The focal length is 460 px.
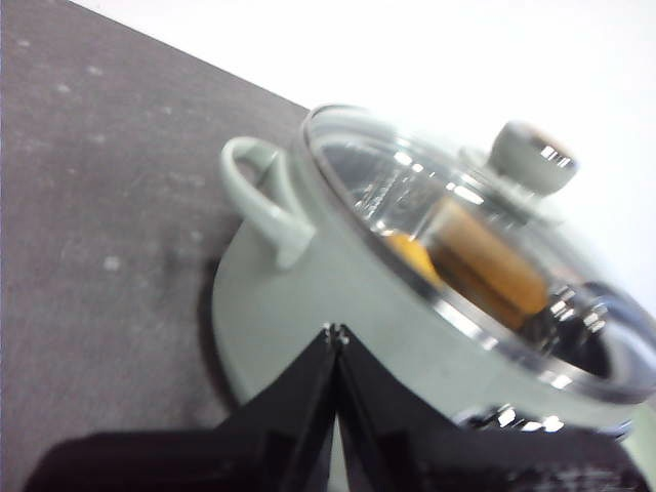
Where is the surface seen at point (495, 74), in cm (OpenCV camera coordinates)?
(28.2, -30.4, 82.5)

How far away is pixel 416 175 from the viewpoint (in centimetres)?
35.6

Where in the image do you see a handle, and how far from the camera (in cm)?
(261, 200), 19.8 cm

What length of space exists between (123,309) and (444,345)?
7.43 inches

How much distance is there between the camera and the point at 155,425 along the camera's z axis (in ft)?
0.747

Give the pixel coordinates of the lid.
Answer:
(461, 226)

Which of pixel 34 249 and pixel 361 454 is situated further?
pixel 34 249

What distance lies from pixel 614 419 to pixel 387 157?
0.213 m

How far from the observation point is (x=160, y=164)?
1.350 feet

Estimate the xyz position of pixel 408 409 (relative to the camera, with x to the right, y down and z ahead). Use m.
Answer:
(0.013, 0.030, 0.085)

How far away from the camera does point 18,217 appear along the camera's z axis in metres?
0.284

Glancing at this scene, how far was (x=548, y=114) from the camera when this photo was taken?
2.955ft

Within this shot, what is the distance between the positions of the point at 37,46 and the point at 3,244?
0.304 m

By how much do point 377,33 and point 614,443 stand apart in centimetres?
76.8

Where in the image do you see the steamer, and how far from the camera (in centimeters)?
(338, 309), 19.9 centimeters

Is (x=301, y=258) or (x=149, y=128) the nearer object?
(x=301, y=258)

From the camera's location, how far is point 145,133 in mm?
441

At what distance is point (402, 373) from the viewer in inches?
7.46

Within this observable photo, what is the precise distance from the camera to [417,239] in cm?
37.4

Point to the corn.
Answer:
(487, 261)

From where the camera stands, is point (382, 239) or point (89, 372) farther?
point (89, 372)
